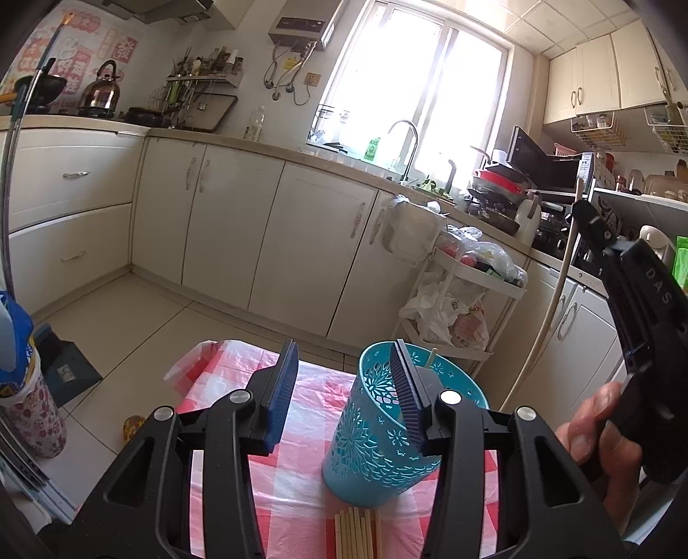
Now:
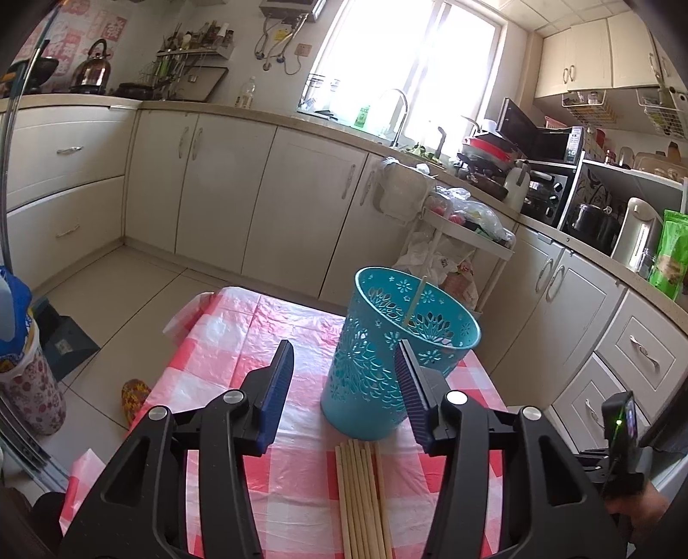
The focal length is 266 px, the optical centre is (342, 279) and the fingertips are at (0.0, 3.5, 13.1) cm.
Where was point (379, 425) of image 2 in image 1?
[379, 497]
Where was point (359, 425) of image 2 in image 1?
[360, 495]
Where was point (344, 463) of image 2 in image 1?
[343, 531]
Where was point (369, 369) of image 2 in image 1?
[370, 456]
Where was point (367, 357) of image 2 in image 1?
[368, 446]
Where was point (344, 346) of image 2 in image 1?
[345, 429]
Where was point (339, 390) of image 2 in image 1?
[340, 466]
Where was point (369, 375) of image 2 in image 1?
[370, 461]
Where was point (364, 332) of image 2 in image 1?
[366, 425]
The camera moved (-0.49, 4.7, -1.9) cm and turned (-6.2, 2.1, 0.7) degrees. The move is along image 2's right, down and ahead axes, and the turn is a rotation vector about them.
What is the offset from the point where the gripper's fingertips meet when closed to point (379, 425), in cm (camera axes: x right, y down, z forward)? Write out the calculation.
Match in image 1: (379, 497)
Lens distortion: too large to triangulate
Depth ~ 23.9 cm
Right of the camera ~ 3.8 cm
Down from the camera ~ 14.8 cm
Offset = (right, down, depth) - fingertips = (3.8, 14.8, 23.9) - (0.0, 3.5, 13.1) = (3.8, 11.3, 10.8) cm
Between the fingers? no
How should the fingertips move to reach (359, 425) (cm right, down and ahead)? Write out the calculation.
Match in image 1: (360, 495)
Lens distortion: too large to triangulate
Depth ~ 24.2 cm
Right of the camera ~ 1.8 cm
Down from the camera ~ 14.9 cm
Offset = (right, down, depth) - fingertips = (1.8, 14.9, 24.2) - (0.0, 3.5, 13.1) = (1.8, 11.4, 11.1) cm
Between the fingers? no
